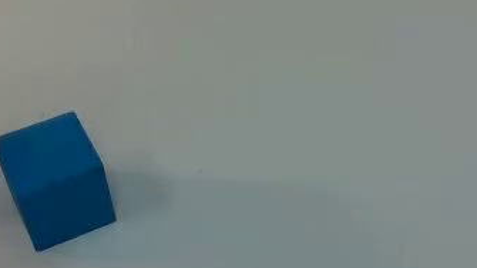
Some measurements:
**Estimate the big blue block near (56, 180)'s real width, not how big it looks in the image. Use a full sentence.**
In reality, the big blue block near (56, 180) is 5.0 cm wide.

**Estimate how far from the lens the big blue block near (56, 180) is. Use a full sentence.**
The big blue block near (56, 180) has a depth from the camera of 46.3 cm.

